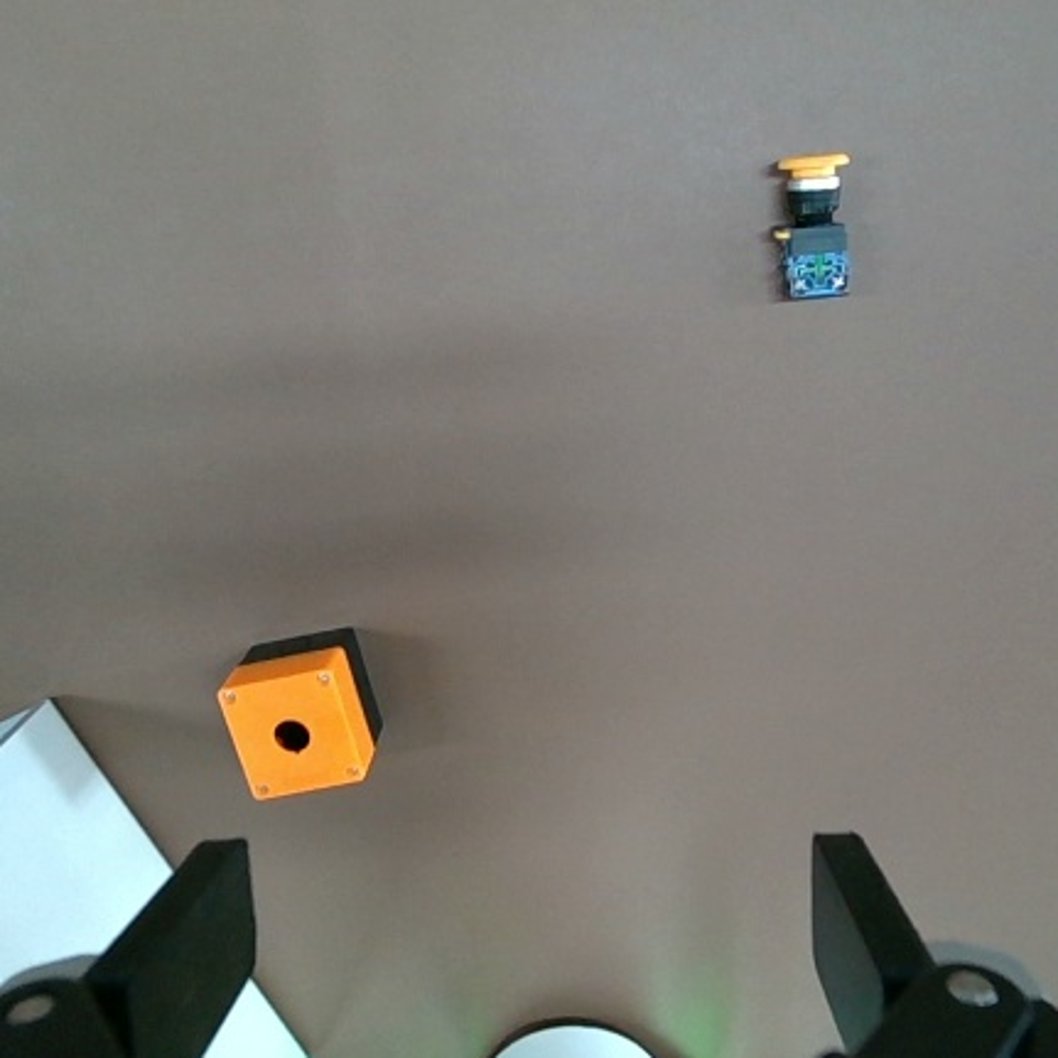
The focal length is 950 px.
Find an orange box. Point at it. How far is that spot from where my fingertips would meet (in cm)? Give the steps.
Where the fingertips would meet: pixel (532, 853), depth ≈ 16.4 cm
Orange box: pixel (298, 700), depth ≈ 56.8 cm
Ahead = object depth - fingertip depth = 56.8 - 16.4 = 40.4 cm
Right of the fingertips ≈ -16.7 cm
Down from the fingertips ≈ 5.6 cm
Straight-line distance = sqrt(ahead^2 + right^2 + down^2) = sqrt(40.4^2 + (-16.7)^2 + 5.6^2) = 44.1 cm
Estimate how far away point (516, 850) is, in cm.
67.0
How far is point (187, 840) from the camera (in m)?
0.665
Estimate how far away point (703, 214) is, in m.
0.545
